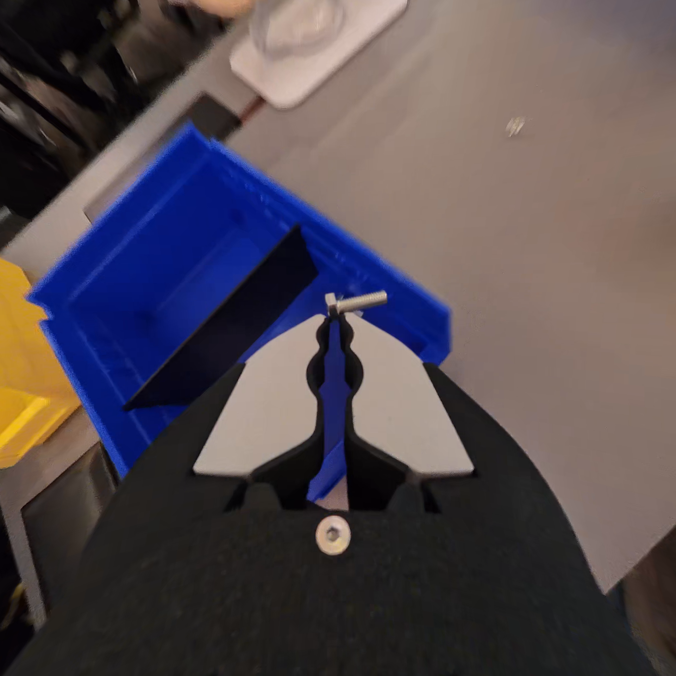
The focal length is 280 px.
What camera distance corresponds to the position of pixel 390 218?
0.299 meters

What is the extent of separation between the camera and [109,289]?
11.41 inches

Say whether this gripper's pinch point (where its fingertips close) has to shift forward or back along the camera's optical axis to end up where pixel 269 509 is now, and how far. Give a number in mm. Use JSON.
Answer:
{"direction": "back", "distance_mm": 88}

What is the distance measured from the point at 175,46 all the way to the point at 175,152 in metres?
2.375

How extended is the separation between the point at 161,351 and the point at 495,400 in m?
0.342

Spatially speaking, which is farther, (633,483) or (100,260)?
(100,260)

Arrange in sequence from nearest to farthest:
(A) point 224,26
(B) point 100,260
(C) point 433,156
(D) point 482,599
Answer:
(D) point 482,599
(B) point 100,260
(C) point 433,156
(A) point 224,26

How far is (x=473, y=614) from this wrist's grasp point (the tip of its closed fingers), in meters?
0.116

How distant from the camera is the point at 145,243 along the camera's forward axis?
0.935ft

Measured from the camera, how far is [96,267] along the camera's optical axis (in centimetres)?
27.2

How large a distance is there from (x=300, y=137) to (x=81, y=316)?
316mm

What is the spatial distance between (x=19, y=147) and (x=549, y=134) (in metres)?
2.437

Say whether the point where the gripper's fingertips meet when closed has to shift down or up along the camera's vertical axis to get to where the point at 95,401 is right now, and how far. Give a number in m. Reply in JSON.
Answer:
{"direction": "down", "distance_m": 0.056}

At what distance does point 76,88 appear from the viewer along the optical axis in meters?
1.476

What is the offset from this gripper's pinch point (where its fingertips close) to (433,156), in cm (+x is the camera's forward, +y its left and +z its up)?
(16.1, -10.3, 18.6)

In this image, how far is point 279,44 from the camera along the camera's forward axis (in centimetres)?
39.4

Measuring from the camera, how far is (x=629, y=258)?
0.773 feet

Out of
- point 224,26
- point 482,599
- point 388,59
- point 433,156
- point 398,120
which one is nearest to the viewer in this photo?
point 482,599

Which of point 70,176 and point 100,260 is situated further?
point 70,176

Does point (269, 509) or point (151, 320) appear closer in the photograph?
point (269, 509)

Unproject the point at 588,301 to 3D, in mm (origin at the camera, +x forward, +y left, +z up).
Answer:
(235, -208, 31)

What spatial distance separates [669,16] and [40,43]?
5.786 ft

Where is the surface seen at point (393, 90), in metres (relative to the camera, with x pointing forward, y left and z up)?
(0.339, -0.066, 0.296)

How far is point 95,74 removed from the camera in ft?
5.893

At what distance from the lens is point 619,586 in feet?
0.948

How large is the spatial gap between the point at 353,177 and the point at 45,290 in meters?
0.319

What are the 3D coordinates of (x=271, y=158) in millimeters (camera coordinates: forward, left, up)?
(360, 84, 228)
